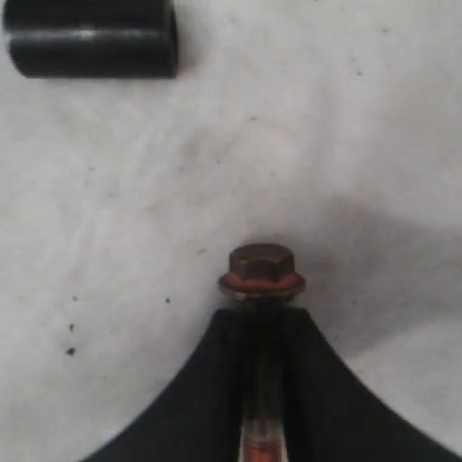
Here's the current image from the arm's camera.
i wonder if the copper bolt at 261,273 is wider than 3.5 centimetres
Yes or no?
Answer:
No
